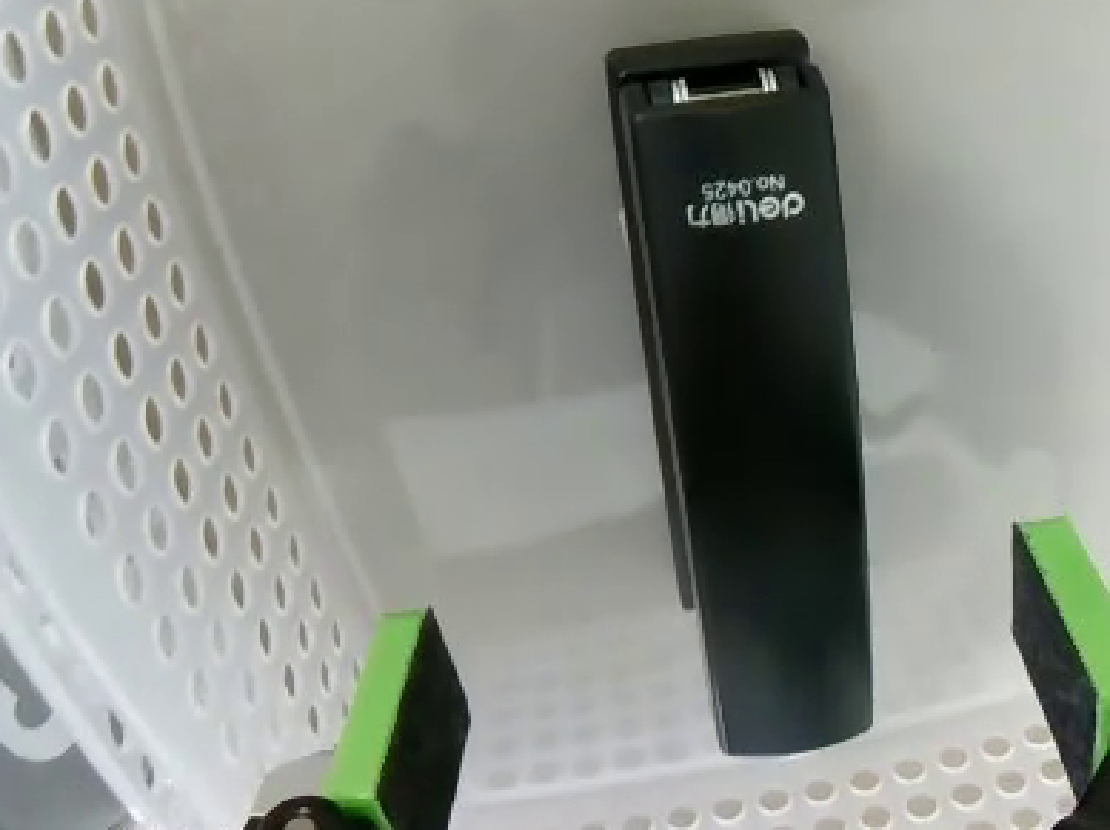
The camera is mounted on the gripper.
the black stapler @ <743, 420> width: 0.030 m
